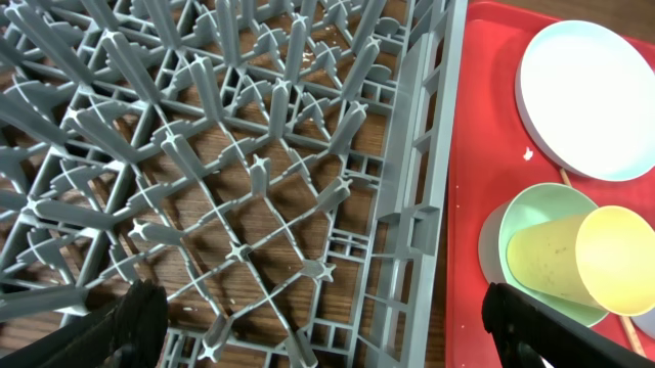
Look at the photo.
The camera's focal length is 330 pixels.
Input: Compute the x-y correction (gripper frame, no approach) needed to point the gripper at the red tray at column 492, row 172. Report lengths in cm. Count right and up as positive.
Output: [+16, -6]
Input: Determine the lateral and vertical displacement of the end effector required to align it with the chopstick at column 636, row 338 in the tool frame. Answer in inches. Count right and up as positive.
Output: [+12, -8]
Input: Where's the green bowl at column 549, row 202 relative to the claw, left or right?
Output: right
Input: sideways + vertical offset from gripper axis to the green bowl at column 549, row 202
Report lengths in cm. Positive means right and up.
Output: [+20, -7]
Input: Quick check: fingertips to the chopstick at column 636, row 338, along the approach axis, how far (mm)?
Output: 149
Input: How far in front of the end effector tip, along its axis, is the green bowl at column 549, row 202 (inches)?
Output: 8
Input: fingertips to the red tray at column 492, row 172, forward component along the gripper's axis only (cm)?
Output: 23
